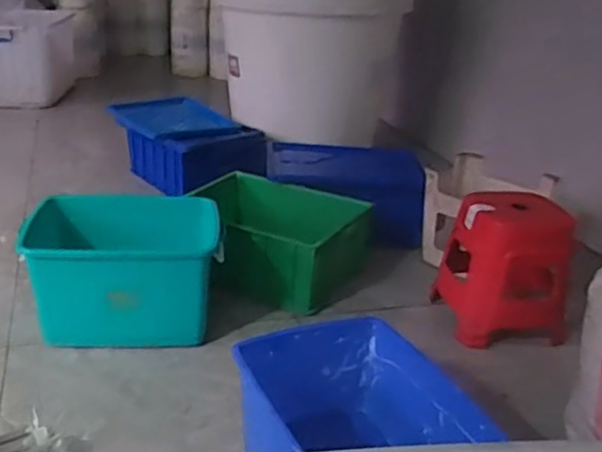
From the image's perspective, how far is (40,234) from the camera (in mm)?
1822

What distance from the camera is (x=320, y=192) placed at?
213.1 centimetres

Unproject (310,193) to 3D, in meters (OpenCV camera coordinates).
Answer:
(0.027, -0.100, 2.131)

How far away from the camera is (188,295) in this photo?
1642mm

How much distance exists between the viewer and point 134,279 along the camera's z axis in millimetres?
1608

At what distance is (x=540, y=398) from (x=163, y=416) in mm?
857

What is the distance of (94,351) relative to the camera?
5.496 feet

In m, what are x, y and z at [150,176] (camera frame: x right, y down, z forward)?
(-0.595, -0.193, 2.643)

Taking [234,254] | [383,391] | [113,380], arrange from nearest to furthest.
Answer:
1. [383,391]
2. [113,380]
3. [234,254]

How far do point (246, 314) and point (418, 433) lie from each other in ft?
2.575

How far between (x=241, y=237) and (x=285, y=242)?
0.484 ft

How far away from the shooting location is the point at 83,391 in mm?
1542

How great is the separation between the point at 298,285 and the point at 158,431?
617 mm

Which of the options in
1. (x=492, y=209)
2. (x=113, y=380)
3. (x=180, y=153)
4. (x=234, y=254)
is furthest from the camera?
(x=180, y=153)

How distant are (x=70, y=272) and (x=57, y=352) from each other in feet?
0.761

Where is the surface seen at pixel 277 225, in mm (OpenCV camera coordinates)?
(-79, 0, 2205)

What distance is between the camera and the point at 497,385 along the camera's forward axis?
5.382 ft

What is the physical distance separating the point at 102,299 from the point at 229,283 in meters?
0.461

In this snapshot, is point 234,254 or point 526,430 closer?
point 526,430

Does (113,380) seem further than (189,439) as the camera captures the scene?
Yes

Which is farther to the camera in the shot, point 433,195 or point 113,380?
point 433,195

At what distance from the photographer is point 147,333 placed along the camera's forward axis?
1.665m

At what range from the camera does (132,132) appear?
265.8 centimetres
